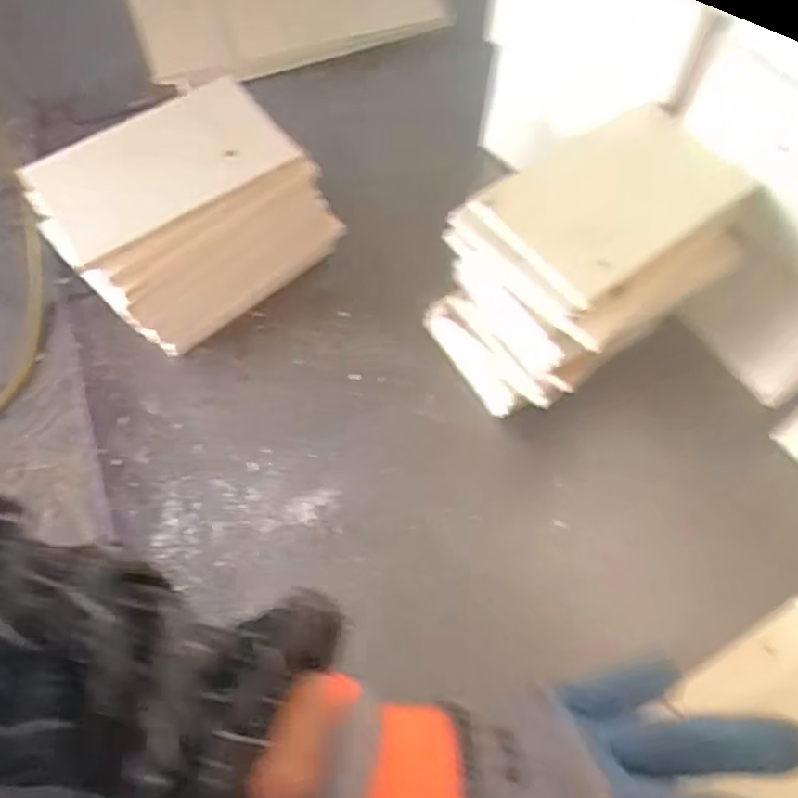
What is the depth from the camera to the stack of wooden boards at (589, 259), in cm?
57.3
